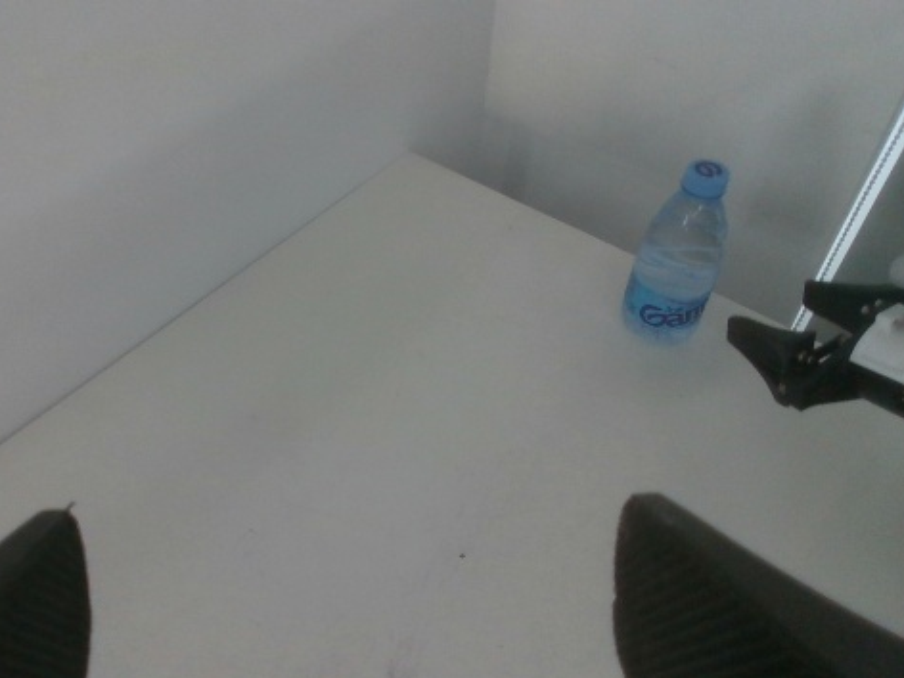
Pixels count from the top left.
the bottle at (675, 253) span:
0.151 metres
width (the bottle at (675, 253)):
0.060 metres
